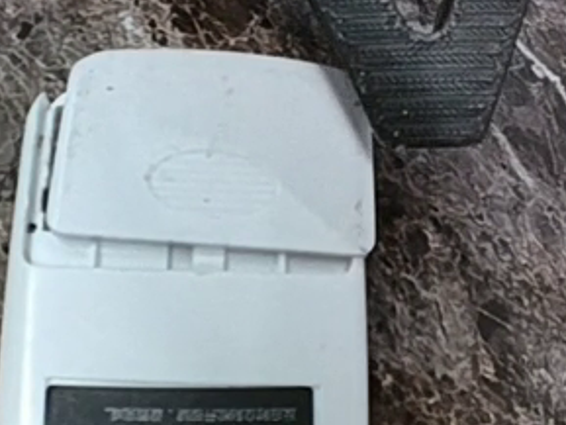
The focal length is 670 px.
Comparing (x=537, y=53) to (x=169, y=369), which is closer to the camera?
(x=169, y=369)

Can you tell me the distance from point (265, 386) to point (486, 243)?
0.076 metres

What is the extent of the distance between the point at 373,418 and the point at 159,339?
0.051 m

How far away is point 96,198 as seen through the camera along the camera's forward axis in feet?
0.310

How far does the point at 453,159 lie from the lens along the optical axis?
0.508 feet

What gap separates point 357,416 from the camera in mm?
92

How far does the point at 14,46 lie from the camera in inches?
5.42

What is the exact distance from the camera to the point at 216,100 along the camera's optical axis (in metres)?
0.104

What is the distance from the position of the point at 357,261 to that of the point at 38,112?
55mm

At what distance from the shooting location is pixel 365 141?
10.6cm

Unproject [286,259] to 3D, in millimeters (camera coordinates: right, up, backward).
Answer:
(1, -7, -97)

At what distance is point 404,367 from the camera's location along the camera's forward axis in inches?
5.02

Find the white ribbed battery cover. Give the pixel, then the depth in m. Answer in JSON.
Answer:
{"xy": [208, 173], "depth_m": 0.099}

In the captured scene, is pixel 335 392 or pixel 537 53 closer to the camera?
pixel 335 392

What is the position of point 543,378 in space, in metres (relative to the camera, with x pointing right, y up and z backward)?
(0.057, -0.034, -0.135)

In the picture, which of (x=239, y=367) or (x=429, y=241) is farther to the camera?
(x=429, y=241)

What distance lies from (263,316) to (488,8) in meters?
0.052

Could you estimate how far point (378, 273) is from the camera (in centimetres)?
13.5
